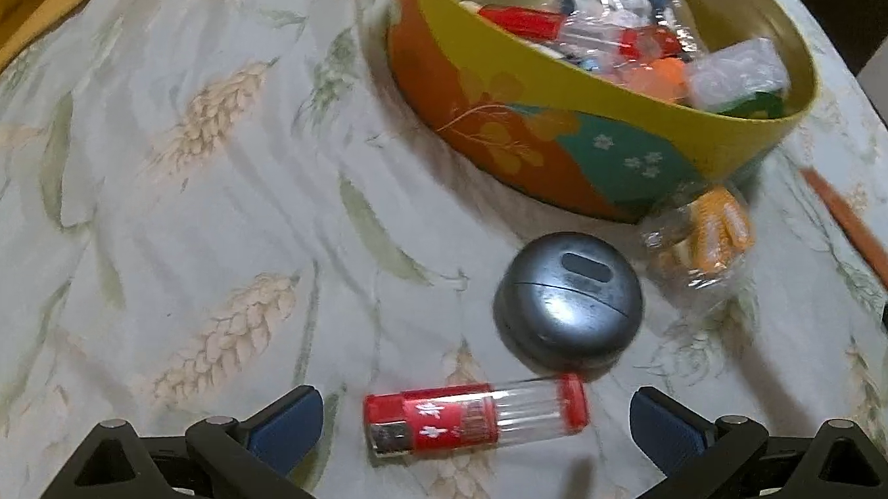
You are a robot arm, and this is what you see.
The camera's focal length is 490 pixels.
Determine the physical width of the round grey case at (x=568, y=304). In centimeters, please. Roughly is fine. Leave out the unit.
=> 6
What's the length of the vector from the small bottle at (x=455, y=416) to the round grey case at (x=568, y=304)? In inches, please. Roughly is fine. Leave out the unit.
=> 3
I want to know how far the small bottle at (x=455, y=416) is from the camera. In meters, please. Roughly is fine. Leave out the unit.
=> 0.18
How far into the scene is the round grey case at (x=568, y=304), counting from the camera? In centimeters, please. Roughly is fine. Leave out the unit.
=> 20
